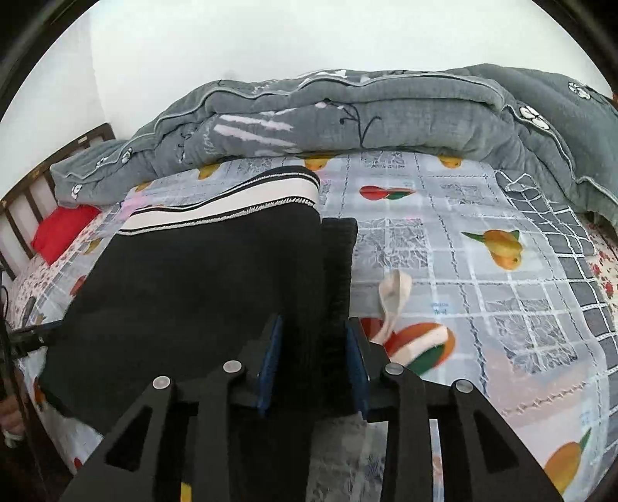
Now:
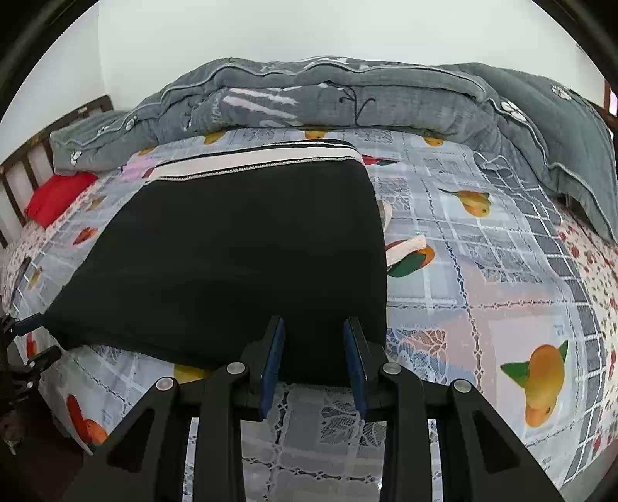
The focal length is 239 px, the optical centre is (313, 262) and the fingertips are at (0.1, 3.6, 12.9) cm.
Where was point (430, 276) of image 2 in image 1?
[447, 374]
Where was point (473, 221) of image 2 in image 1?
[503, 276]
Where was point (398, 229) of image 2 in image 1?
[413, 305]
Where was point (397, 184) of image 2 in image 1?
[412, 229]
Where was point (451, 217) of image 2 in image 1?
[477, 274]
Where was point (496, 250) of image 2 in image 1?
[529, 318]
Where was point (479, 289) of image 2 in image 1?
[505, 388]
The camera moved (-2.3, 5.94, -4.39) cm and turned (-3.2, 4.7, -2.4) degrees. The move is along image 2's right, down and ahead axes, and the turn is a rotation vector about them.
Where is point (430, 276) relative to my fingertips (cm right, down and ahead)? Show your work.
In image 1: (447, 374)
Lens distortion: too large to triangulate
Depth by eye ~ 17.7 cm
Right of the camera ~ 9.5 cm
Down from the camera ~ 1.1 cm
Offset = (right, down, depth) - fingertips = (9.5, 1.1, 17.7) - (0.1, 3.6, 12.9) = (9.4, -2.5, 4.8) cm
Is that point where the fingertips would close? no
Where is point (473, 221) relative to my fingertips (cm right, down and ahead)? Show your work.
In image 1: (503, 276)
Lens distortion: too large to triangulate
Depth by eye ~ 22.9 cm
Right of the camera ~ 18.6 cm
Down from the camera ~ -4.9 cm
Offset = (right, down, depth) - fingertips = (18.6, -4.9, 22.9) - (0.1, 3.6, 12.9) = (18.5, -8.5, 10.0) cm
Is that point where the fingertips would close? no
